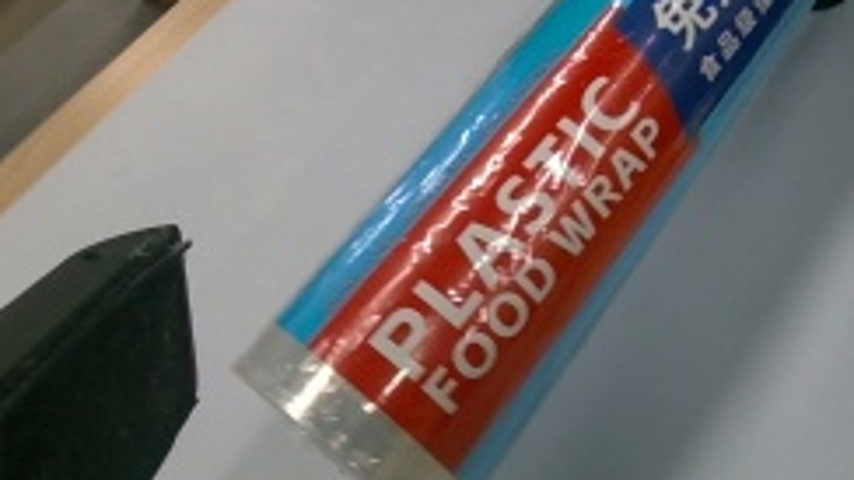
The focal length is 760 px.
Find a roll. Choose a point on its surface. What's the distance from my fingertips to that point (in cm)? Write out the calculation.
Where the fingertips would meet: at (520, 260), depth ≈ 11.4 cm
Roll: at (537, 194), depth ≈ 16.5 cm
Ahead = object depth - fingertip depth = 16.5 - 11.4 = 5.1 cm
Right of the fingertips ≈ 0.8 cm
Down from the fingertips ≈ -1.1 cm
Total distance = √(ahead² + right² + down²) = √(5.1² + 0.8² + (-1.1)²) = 5.3 cm
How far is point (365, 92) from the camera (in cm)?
37.6
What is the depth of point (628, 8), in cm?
17.9
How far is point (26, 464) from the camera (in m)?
0.06
